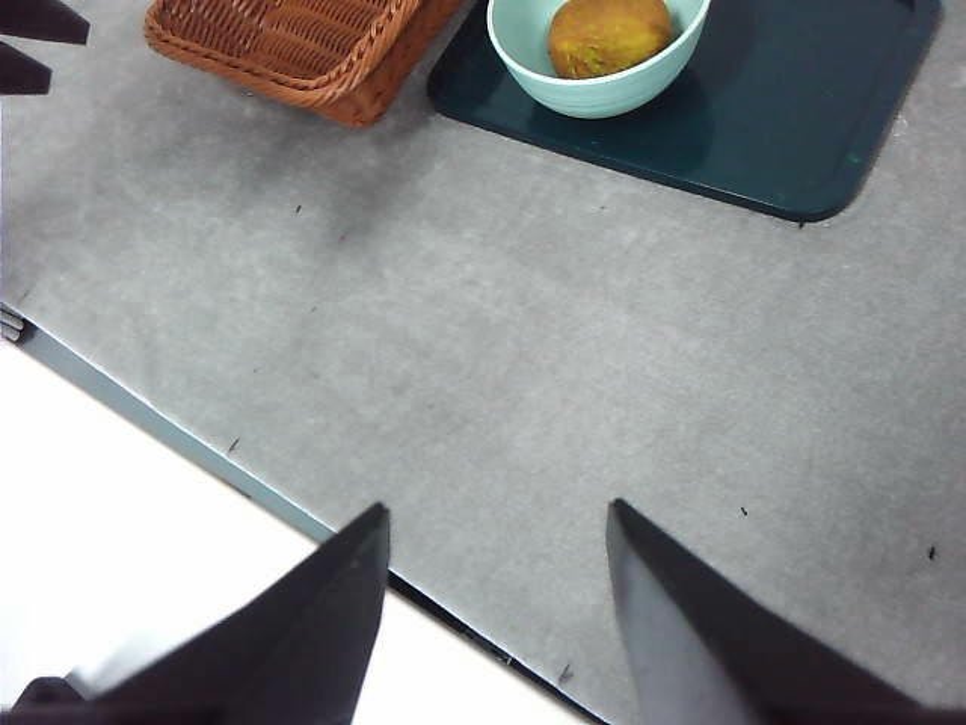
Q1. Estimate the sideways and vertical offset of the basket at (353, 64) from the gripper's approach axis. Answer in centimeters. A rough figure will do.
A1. It's 8 cm left and 9 cm up in the gripper's frame.

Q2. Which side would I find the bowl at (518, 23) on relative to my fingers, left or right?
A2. Easy: right.

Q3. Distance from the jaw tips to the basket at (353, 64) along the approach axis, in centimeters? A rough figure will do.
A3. Approx. 32 cm.

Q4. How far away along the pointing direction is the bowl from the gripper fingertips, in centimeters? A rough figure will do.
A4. Roughly 33 cm.

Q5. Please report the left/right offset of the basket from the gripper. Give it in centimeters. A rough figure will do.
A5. 8 cm left or so.

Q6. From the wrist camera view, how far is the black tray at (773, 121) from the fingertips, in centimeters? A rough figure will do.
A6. 33 cm.

